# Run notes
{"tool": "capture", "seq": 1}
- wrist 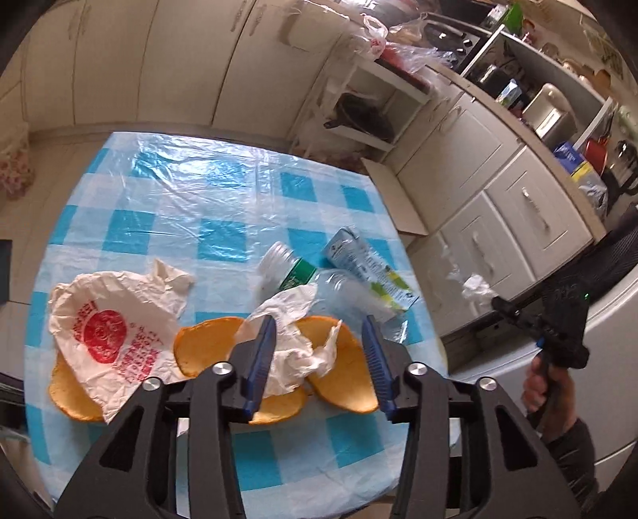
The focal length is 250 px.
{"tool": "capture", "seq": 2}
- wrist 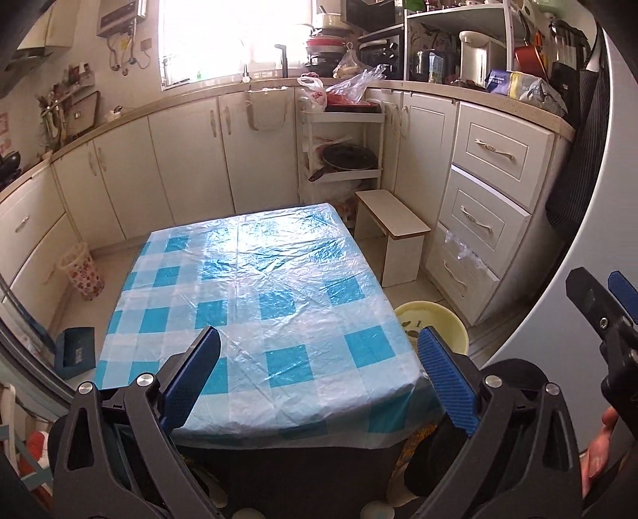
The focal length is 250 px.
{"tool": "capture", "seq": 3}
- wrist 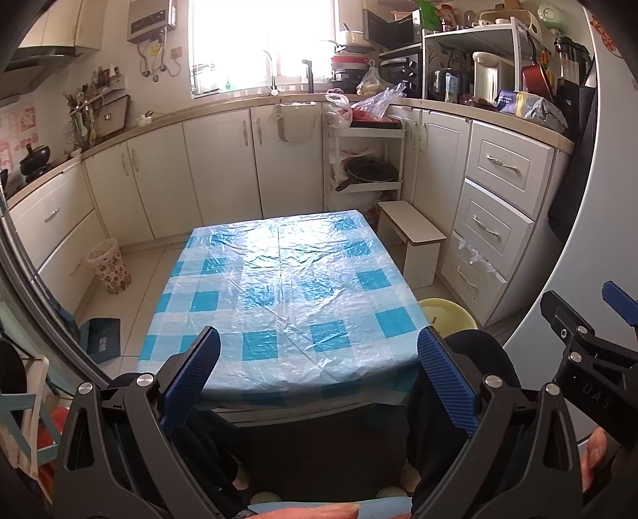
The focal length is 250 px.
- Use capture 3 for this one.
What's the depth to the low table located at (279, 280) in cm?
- Depth: 48.4 cm.
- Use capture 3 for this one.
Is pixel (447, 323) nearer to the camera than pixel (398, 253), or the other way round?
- The closer one is pixel (447, 323).
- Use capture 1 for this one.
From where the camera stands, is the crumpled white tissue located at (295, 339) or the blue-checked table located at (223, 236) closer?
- The crumpled white tissue, by the look of it.
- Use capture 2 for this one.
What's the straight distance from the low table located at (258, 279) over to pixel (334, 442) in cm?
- Around 29.2 cm, point to point.
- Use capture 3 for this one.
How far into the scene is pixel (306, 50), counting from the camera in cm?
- 129.6 cm, roughly.
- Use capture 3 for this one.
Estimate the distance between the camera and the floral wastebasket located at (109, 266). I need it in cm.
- Close to 94.5 cm.
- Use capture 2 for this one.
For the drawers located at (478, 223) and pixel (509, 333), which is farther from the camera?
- Looks like pixel (509, 333).
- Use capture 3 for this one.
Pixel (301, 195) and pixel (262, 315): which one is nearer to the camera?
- Looks like pixel (262, 315).
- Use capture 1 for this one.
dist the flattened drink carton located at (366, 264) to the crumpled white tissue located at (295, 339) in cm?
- About 15.0 cm.
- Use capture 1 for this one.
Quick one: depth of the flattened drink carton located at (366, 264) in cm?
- Maybe 28.3 cm.
